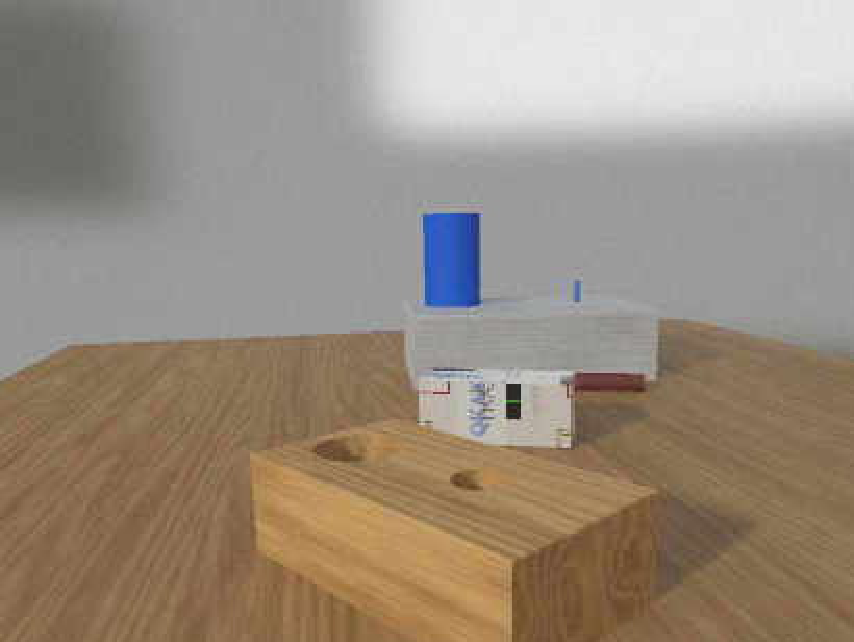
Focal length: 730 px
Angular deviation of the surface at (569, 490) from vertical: 90 deg
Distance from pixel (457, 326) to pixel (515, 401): 13 cm
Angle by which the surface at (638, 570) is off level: 90 deg
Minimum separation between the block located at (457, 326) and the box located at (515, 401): 9 cm
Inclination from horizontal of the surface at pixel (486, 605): 90 deg
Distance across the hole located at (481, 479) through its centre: 2 cm
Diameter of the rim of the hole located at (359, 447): 3 cm
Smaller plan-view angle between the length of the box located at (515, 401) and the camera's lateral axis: 16 deg
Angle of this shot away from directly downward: 83 deg
